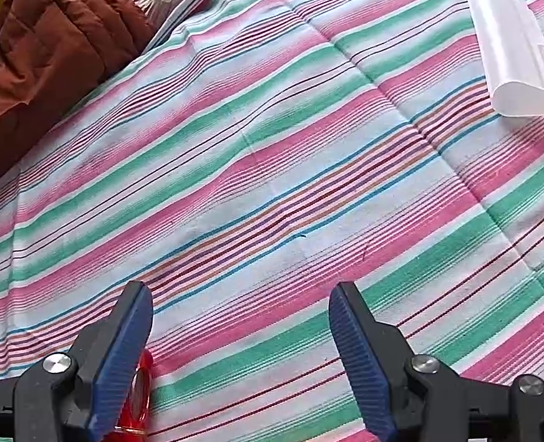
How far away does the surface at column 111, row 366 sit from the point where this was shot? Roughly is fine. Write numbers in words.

Seventy-eight millimetres

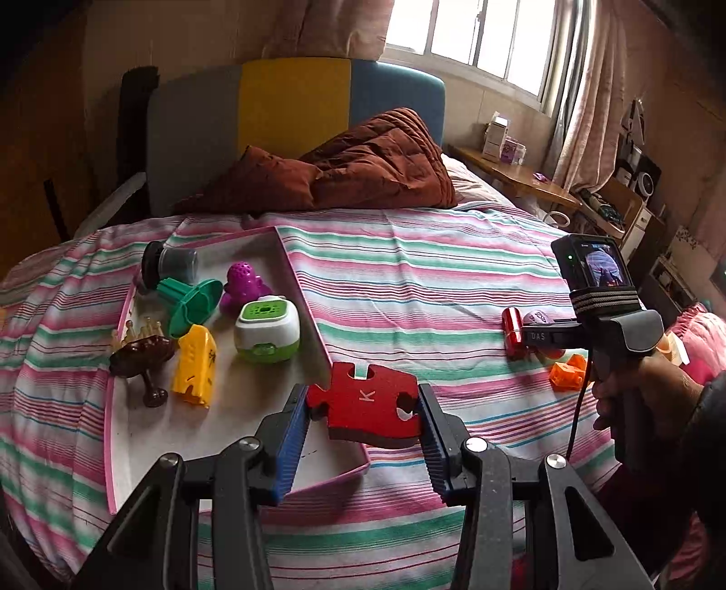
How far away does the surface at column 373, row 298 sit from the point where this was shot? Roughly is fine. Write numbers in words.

Three hundred four millimetres

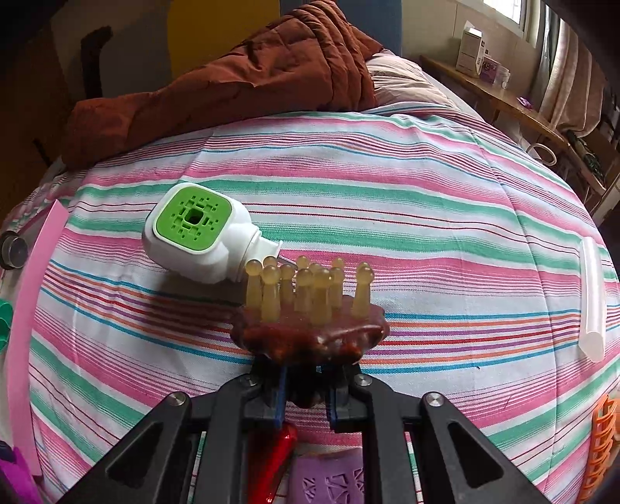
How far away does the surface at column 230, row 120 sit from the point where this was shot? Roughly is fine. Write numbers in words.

Two hundred twenty-six millimetres

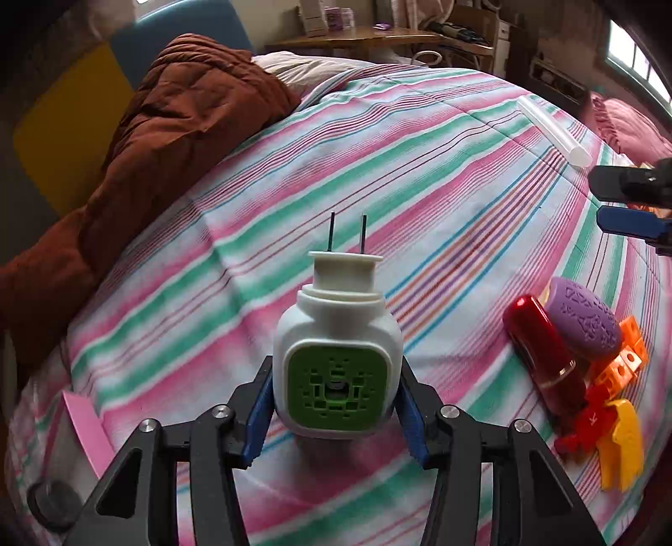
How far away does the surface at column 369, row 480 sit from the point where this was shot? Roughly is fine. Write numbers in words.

One hundred one millimetres

